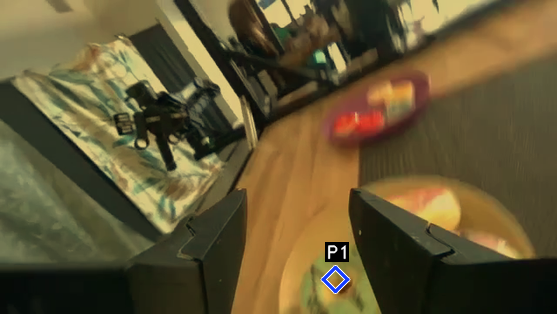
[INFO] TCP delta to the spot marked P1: Right 38 millimeters / down 125 millimeters / forward 92 millimeters
